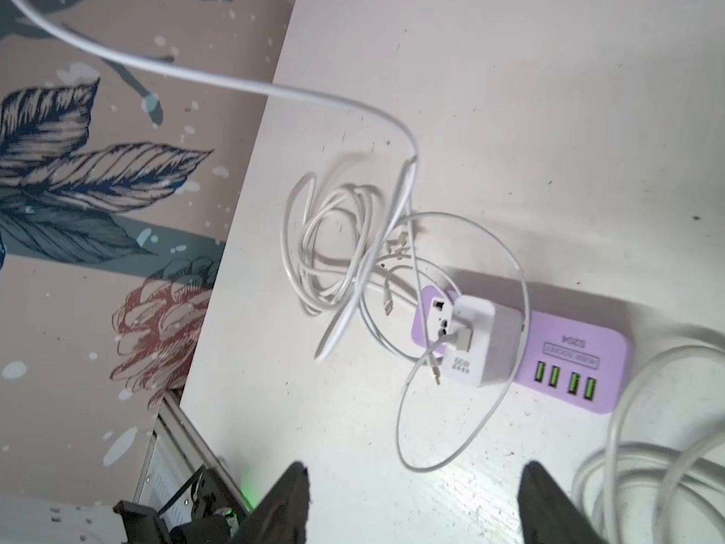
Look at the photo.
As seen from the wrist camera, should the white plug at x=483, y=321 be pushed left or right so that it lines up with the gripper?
Left.
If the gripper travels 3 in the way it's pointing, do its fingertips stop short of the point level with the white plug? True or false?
True.
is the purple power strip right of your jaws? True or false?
True.
